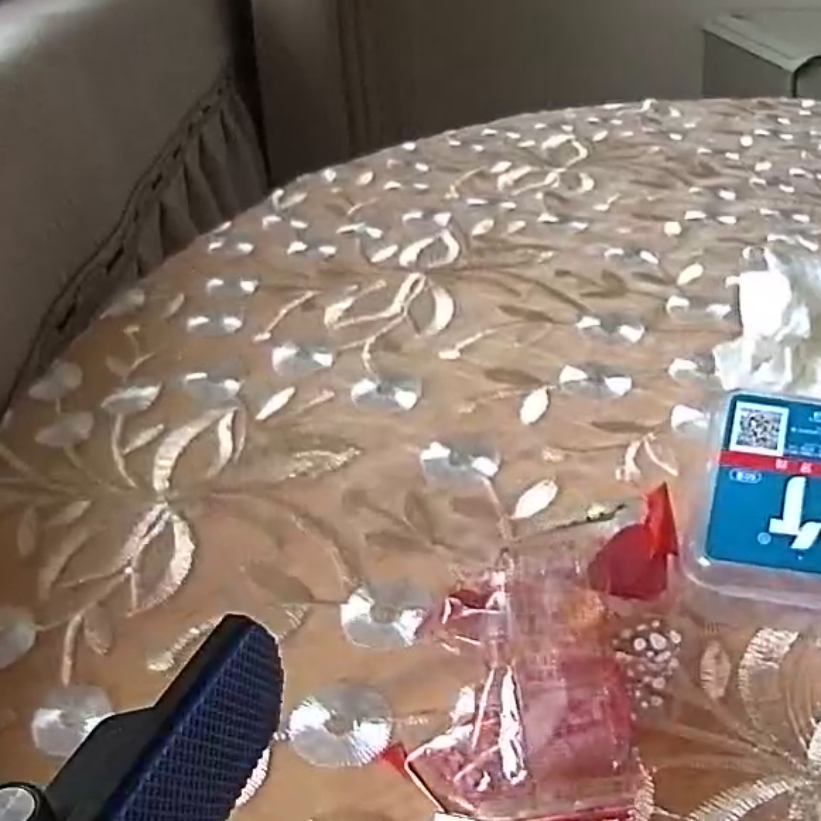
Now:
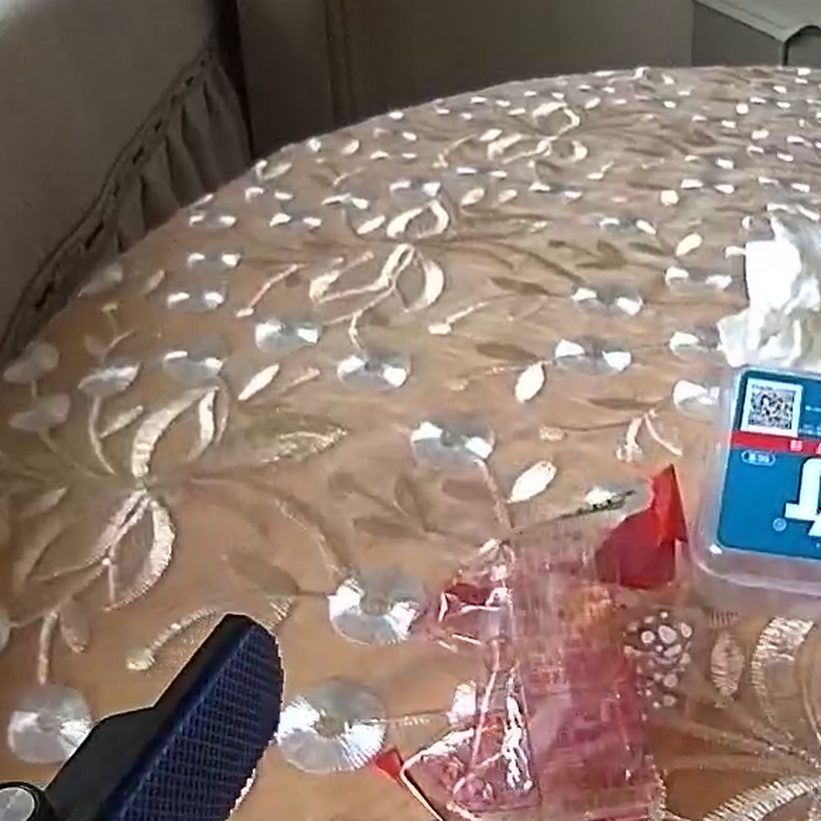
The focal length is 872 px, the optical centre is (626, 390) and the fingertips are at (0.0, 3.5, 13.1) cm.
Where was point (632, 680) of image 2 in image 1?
[623, 681]
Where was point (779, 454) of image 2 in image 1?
[764, 472]
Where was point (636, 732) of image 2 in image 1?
[624, 728]
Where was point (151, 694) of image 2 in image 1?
[154, 694]
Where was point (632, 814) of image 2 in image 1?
[619, 804]
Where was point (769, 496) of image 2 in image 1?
[754, 512]
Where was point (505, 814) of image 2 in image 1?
[501, 803]
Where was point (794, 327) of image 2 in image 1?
[785, 353]
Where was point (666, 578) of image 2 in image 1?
[658, 589]
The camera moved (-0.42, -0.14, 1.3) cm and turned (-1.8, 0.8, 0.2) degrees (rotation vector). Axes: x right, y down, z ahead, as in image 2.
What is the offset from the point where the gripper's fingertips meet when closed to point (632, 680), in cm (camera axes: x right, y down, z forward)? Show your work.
Match in image 1: (623, 681)
Lens distortion: small
Corrected for the turn = (623, 681) rotated by (1.8, -0.8, -0.2) degrees = (612, 651)
Shift in y = 651 - 680 = -29 px
Pixels from centre = 651 - 390 = 261 px
Depth = (focal length · move down - pixels from centre · move ahead) / shift = (872 · (-0.14) - 261 · 1.3) / (-29) = (-122.08 - 339.3) / (-29) = -461.38 / (-29) = 15.9 cm
Right of the camera ≈ 0.1 cm
Down from the camera ≈ 5.5 cm
Offset = (right, down, depth) - fingertips = (0.1, 5.5, 15.9) - (0.0, 3.5, 13.1) = (0.1, 2.0, 2.8) cm
Between the fingers? no
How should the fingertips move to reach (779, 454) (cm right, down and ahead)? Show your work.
Match in image 1: (764, 472)
Lens distortion: small
Corrected for the turn = (764, 472) rotated by (1.8, -0.8, -0.2) degrees = (751, 444)
Shift in x = 751 - 779 = -28 px
Pixels from centre = 751 - 626 = 125 px
Depth = (focal length · move right - pixels from centre · move ahead) / shift = (872 · (-0.42) - 125 · 1.3) / (-28) = (-366.24 - 162.5) / (-28) = -528.74 / (-28) = 18.9 cm
Right of the camera = (x - centre x) · depth / focal length = (779 - 626) · 18.9 / 872 = 3.3 cm
Down from the camera = (y - centre y) · depth / focal length = (454 - 390) · 18.9 / 872 = 1.4 cm
Offset = (right, down, depth) - fingertips = (3.3, 1.4, 18.9) - (0.0, 3.5, 13.1) = (3.3, -2.1, 5.8) cm
Between the fingers? no
